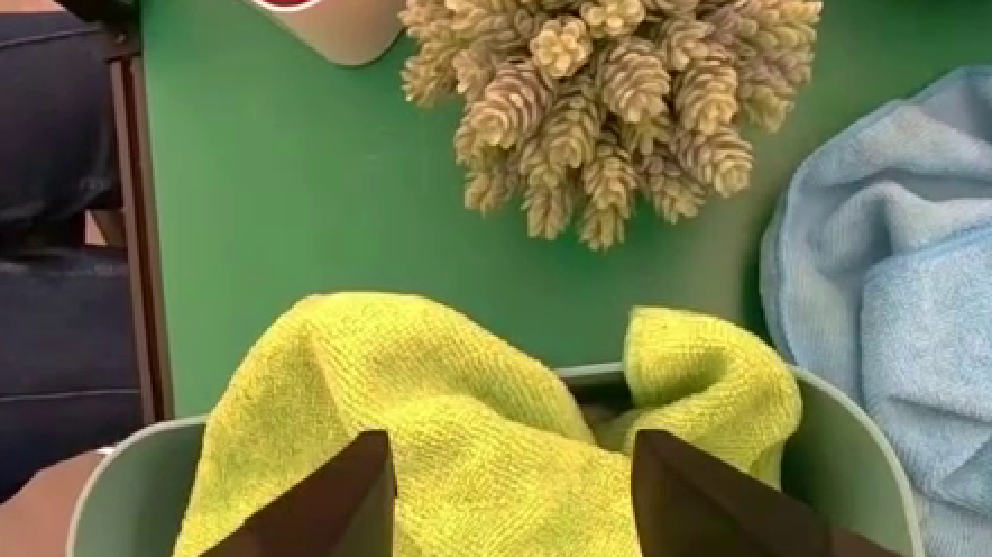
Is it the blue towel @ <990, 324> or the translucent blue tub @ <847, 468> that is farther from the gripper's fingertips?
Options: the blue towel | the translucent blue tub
the blue towel
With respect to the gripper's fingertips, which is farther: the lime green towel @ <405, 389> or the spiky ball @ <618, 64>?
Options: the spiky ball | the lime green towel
the spiky ball
